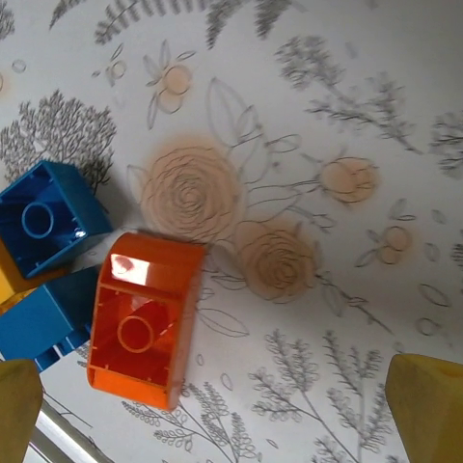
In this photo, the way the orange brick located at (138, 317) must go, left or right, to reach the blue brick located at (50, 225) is left.
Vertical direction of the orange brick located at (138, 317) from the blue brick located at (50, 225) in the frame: down
